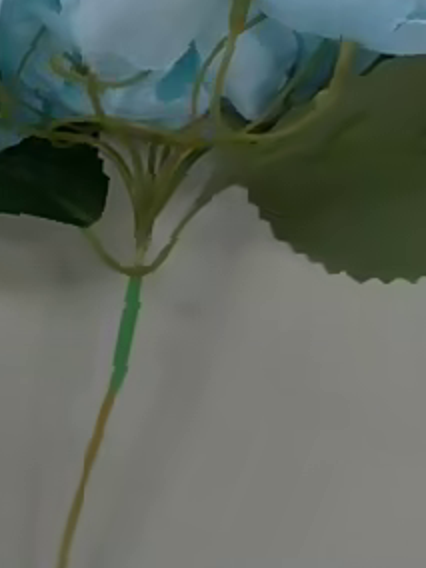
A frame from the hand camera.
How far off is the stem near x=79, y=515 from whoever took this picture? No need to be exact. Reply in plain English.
From where the picture was taken, the stem near x=79, y=515 is about 25 centimetres away.

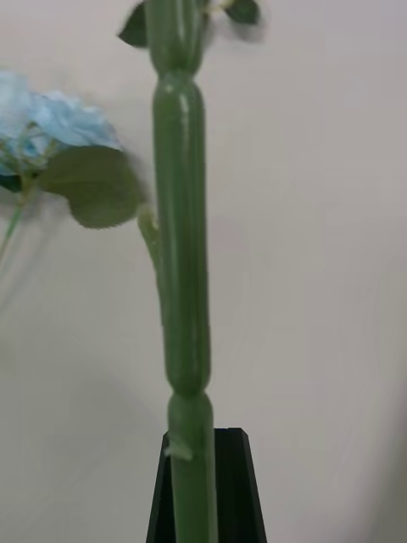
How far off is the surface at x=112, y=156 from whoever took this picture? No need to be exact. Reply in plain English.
From where the picture was taken, the surface at x=112, y=156 is about 29 centimetres away.

